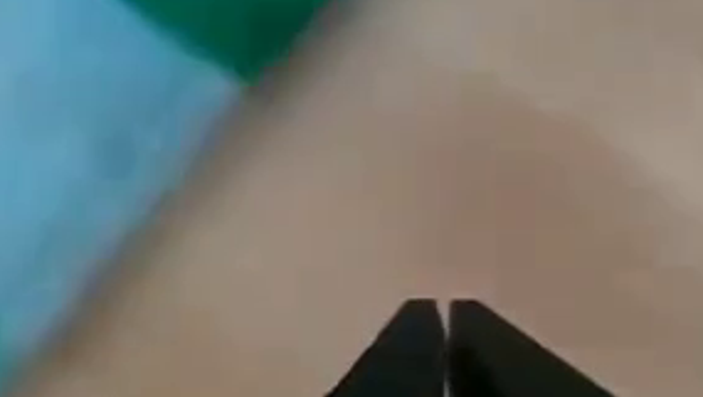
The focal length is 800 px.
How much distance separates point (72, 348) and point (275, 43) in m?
0.073

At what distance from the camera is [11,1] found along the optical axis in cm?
15.7

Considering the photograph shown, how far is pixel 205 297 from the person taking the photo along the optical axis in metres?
0.154

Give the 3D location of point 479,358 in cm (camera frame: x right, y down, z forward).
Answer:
(1.4, 1.7, 8.4)

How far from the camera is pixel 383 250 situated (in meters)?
0.146

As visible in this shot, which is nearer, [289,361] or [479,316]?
[479,316]

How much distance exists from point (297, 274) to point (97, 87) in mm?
53

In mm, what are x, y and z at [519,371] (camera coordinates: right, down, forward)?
(17, 17, 80)

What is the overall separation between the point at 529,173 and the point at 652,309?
3.1 cm

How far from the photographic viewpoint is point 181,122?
15.3 cm

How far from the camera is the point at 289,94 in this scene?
0.485 feet

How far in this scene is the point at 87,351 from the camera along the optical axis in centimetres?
16.0

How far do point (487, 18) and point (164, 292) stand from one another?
0.079 meters

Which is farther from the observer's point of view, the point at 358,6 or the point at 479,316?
the point at 358,6

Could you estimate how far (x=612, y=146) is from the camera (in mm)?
135

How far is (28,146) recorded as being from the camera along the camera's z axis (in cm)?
15.9

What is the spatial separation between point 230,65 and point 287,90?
0.46 inches

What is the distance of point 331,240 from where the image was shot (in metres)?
0.148

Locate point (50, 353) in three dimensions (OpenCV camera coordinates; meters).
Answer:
(-0.060, 0.031, 0.162)

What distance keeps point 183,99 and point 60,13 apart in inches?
1.17

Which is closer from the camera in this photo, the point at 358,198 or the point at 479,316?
the point at 479,316
